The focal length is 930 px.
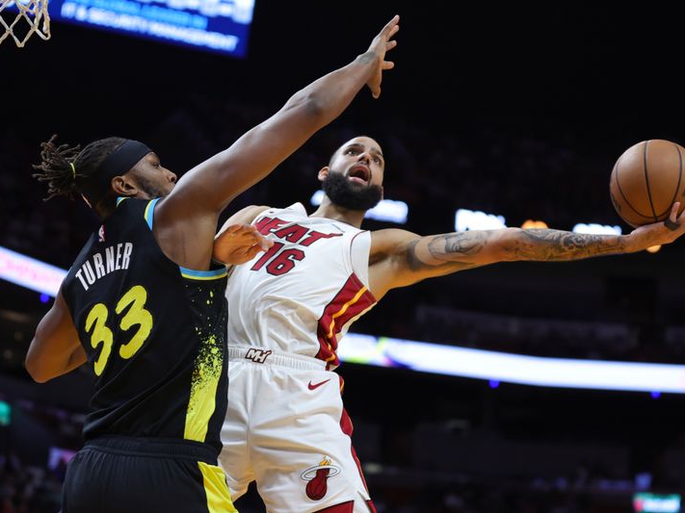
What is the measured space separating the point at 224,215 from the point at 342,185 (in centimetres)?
1286

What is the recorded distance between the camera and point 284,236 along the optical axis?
4.22m

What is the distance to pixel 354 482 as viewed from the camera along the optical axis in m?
3.74

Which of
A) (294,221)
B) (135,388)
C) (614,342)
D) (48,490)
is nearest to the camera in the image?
(135,388)

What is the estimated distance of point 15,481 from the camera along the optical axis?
43.1 feet

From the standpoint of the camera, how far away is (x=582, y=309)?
2228 centimetres

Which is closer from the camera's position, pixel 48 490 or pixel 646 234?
pixel 646 234

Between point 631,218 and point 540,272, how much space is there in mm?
17735

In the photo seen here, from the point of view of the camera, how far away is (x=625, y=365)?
1814cm

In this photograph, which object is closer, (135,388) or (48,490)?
(135,388)

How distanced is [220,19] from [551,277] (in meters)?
10.1

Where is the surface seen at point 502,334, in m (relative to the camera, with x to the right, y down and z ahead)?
(3.55, 1.73, 20.77)

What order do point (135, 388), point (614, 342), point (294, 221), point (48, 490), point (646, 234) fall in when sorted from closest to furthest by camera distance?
1. point (135, 388)
2. point (646, 234)
3. point (294, 221)
4. point (48, 490)
5. point (614, 342)

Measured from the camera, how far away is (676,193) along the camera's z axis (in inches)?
144

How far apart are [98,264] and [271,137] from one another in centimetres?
68

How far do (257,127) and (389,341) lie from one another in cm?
1454

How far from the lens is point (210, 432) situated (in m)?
2.75

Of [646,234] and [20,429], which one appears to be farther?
[20,429]

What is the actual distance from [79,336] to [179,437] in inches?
20.3

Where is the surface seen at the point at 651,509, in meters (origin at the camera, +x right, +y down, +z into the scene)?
(6.09, 4.99, 18.45)

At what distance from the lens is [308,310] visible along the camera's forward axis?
12.9 ft

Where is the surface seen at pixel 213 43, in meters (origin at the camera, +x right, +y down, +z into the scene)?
(-2.15, -3.55, 15.52)

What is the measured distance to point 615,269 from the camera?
810 inches
